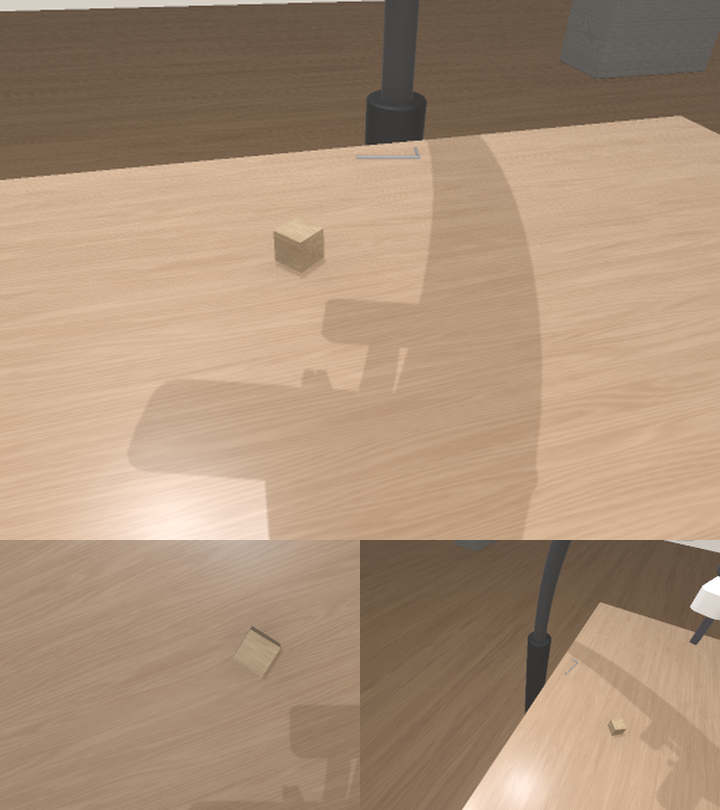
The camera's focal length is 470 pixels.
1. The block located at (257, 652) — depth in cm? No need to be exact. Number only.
42
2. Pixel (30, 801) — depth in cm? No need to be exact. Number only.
53
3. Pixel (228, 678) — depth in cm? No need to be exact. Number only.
46
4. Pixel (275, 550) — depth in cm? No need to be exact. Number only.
43
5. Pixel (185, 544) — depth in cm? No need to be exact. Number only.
45
